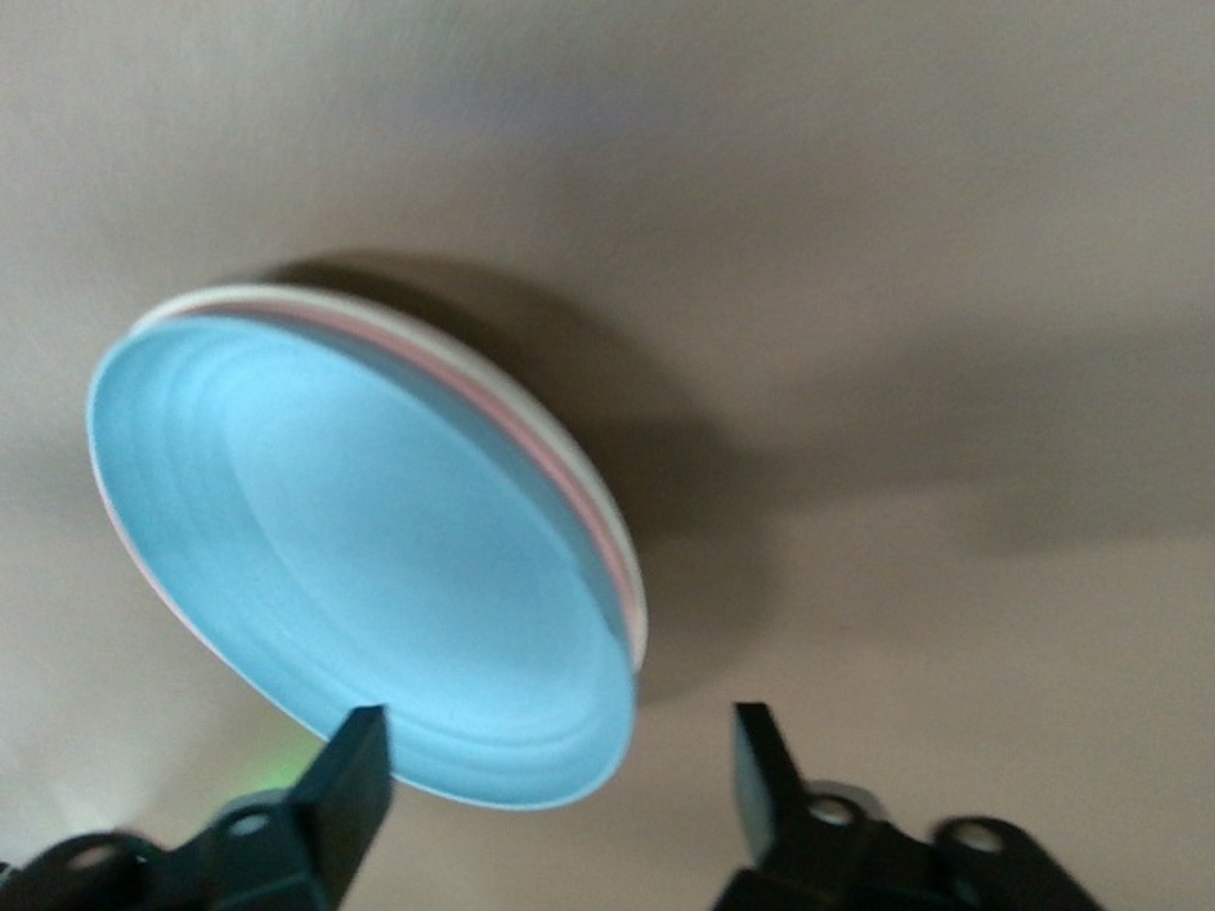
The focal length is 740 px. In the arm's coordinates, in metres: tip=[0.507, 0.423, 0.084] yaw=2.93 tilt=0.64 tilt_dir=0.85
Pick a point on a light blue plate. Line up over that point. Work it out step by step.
Light blue plate: at (338, 522)
Going straight down, the gripper lands at: (615, 608)
Offset right in the picture ≈ -0.110 m
Offset up in the picture ≈ -0.026 m (measured in the arm's xy plane; from this camera angle, the point appears above the landing spot)
Picture right, in the arm's axes = (cos(yaw), sin(yaw)) = (cos(2.93), sin(2.93)) = (-0.978, 0.210)
Picture up, in the arm's axes = (-sin(yaw), cos(yaw)) = (-0.210, -0.978)
Move = offset right * picture right + offset up * picture up = -0.110 * (-0.978, 0.210) + (-0.026) * (-0.210, -0.978) = (0.113, 0.002) m
Target = tip + move = (0.507, 0.423) + (0.113, 0.002) = (0.620, 0.425) m
Length of the move = sqrt(0.113^2 + 0.002^2) = 0.113 m
Lined up already (within 0.02 m)? 0.113 >= 0.02, so no
